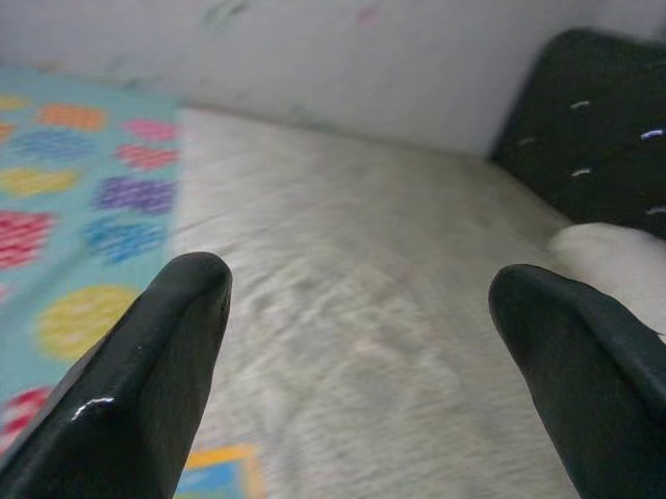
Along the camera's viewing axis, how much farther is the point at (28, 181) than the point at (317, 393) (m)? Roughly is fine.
0.18 meters
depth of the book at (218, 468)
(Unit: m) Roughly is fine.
0.44 meters
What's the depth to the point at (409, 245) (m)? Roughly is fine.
0.98 meters
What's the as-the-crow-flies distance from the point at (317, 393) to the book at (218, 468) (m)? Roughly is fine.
0.16 meters
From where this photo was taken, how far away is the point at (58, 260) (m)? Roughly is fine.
0.61 meters
